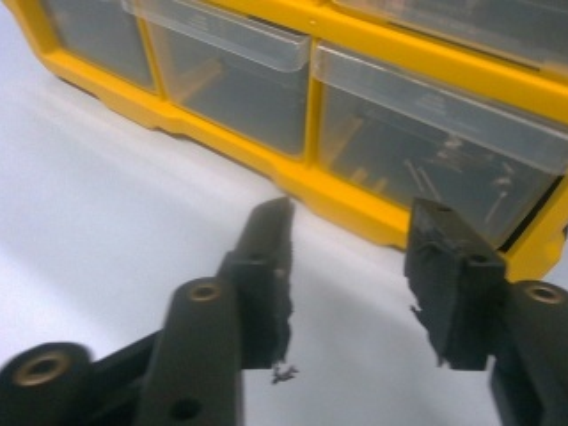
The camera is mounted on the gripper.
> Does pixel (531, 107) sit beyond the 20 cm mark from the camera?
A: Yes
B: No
B
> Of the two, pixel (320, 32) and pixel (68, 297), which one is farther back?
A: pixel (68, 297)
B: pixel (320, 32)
A
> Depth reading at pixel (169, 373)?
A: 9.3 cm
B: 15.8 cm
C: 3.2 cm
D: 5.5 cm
D
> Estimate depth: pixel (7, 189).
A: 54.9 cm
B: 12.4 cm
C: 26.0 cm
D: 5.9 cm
C
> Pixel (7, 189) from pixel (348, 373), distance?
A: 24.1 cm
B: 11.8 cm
A
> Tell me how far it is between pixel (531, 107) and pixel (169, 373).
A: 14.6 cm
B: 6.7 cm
A
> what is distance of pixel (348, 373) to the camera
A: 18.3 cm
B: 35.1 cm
A
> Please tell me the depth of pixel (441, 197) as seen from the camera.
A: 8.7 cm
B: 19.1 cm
B
